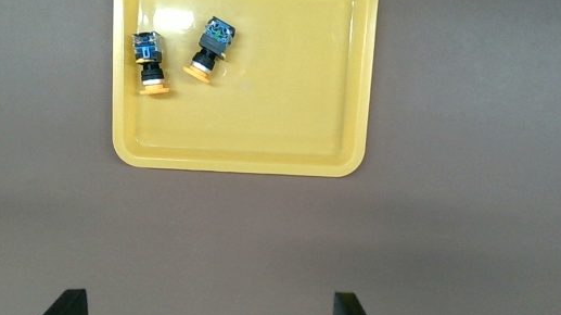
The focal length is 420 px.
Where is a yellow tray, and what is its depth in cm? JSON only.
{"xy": [281, 108], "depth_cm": 57.5}
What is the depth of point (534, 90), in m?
0.565
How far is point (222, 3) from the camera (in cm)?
55.6
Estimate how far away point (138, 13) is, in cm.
55.9
